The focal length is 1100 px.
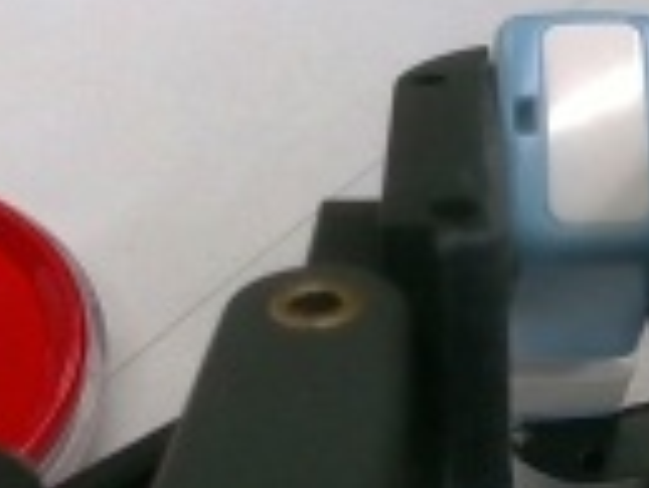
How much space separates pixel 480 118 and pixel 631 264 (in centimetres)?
1.9

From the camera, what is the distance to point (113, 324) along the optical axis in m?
0.22

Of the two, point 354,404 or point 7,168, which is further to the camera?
point 7,168

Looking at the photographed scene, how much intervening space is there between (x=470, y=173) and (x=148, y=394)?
0.13 meters

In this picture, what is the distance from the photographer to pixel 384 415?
0.223 ft

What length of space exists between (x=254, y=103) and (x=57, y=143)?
47 millimetres

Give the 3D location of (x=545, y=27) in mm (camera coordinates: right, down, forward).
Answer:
(22, -21, 105)

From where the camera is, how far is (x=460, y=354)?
0.278 ft

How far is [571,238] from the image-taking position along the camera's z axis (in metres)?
0.10

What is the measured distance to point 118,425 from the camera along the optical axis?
20.3 cm

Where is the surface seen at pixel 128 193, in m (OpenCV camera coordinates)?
(-0.040, -0.011, 0.240)

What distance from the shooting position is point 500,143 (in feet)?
0.32

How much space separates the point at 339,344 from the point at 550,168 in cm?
3.3

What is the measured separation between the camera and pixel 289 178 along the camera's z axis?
0.25 metres

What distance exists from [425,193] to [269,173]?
0.545ft

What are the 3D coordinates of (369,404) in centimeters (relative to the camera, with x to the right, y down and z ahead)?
(0.3, 1.0, 6.9)

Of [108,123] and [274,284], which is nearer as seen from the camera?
[274,284]

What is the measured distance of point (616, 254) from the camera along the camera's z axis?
96mm

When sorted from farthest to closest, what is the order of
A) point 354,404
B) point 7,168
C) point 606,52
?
point 7,168 > point 606,52 > point 354,404

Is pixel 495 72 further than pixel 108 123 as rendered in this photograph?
No

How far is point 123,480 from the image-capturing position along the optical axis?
82 mm

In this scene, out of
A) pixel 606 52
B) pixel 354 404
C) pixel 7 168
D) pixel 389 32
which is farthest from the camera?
pixel 389 32
